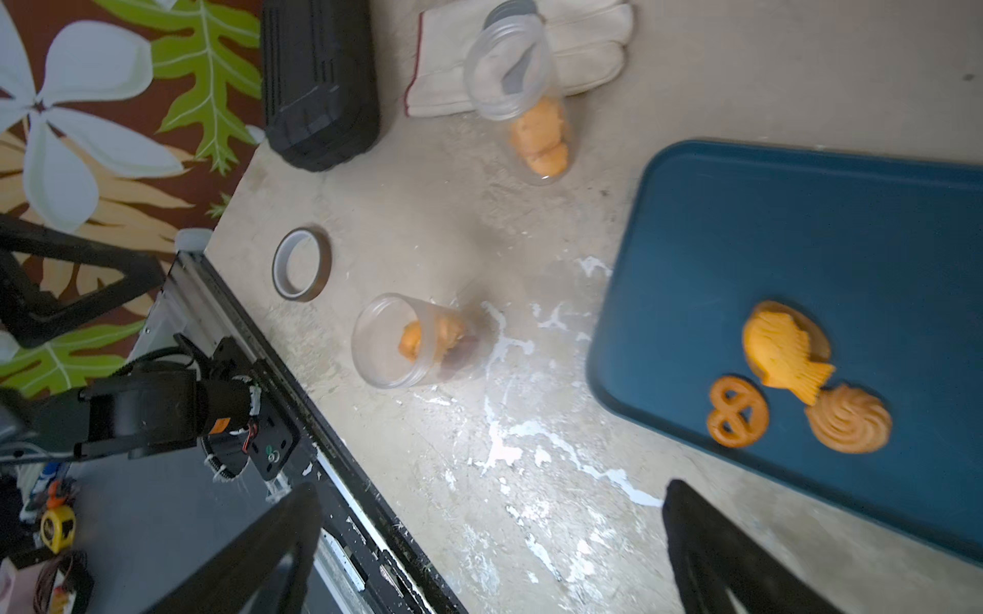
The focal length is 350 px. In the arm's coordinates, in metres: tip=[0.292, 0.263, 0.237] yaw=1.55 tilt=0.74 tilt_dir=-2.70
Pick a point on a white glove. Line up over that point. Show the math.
White glove: at (589, 26)
Going straight down, the gripper lands at: (589, 416)
Error right in the image ~ 0.017 m
Error up in the image ~ 0.341 m
Image right, in the arm's axes = (cos(yaw), sin(yaw)) = (cos(1.55), sin(1.55)) = (0.021, 1.000)
Image up, in the arm's axes = (-sin(yaw), cos(yaw)) = (-1.000, 0.021)
Move = error right * image right + error up * image up = 0.017 * (0.021, 1.000) + 0.341 * (-1.000, 0.021) = (-0.341, 0.024) m
New position = tip + move = (0.292, 0.263) + (-0.341, 0.024) = (-0.049, 0.287) m
Length of the move = sqrt((-0.341)**2 + 0.024**2) = 0.342 m
Already lined up (within 0.02 m)? 0.342 >= 0.02, so no
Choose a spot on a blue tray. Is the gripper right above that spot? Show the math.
Blue tray: at (851, 237)
Going straight down, the gripper lands at: (589, 416)
Error right in the image ~ 0.186 m
Error up in the image ~ 0.125 m
Image right, in the arm's axes = (cos(yaw), sin(yaw)) = (cos(1.55), sin(1.55)) = (0.021, 1.000)
Image up, in the arm's axes = (-sin(yaw), cos(yaw)) = (-1.000, 0.021)
Move = error right * image right + error up * image up = 0.186 * (0.021, 1.000) + 0.125 * (-1.000, 0.021) = (-0.121, 0.189) m
New position = tip + move = (0.292, 0.263) + (-0.121, 0.189) = (0.171, 0.452) m
Length of the move = sqrt((-0.121)**2 + 0.189**2) = 0.224 m
Lined up (within 0.02 m)? 0.224 >= 0.02, so no
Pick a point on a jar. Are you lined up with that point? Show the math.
Jar: at (510, 71)
Going straight down, the gripper lands at: (589, 416)
Error right in the image ~ -0.031 m
Error up in the image ~ 0.228 m
Image right, in the arm's axes = (cos(yaw), sin(yaw)) = (cos(1.55), sin(1.55)) = (0.021, 1.000)
Image up, in the arm's axes = (-sin(yaw), cos(yaw)) = (-1.000, 0.021)
Move = error right * image right + error up * image up = -0.031 * (0.021, 1.000) + 0.228 * (-1.000, 0.021) = (-0.229, -0.026) m
New position = tip + move = (0.292, 0.263) + (-0.229, -0.026) = (0.063, 0.237) m
Length of the move = sqrt((-0.229)**2 + (-0.026)**2) = 0.230 m
Lined up (within 0.02 m)? 0.230 >= 0.02, so no
